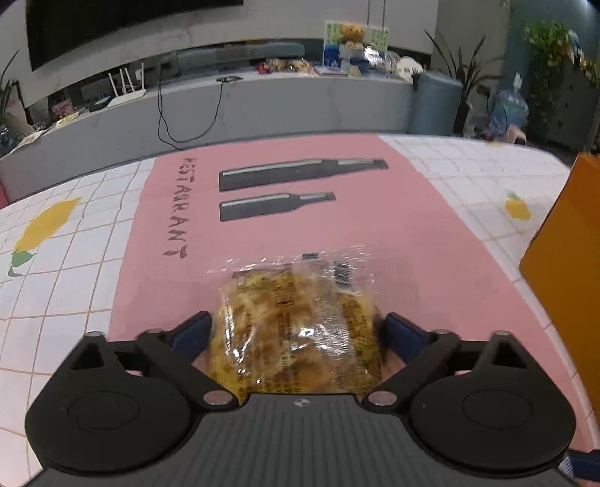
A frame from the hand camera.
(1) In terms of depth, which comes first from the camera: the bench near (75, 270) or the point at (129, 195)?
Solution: The bench near (75, 270)
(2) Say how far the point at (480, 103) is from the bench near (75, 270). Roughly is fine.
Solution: About 95 inches
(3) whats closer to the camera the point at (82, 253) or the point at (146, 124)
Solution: The point at (82, 253)
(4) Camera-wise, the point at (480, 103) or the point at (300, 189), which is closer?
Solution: The point at (300, 189)
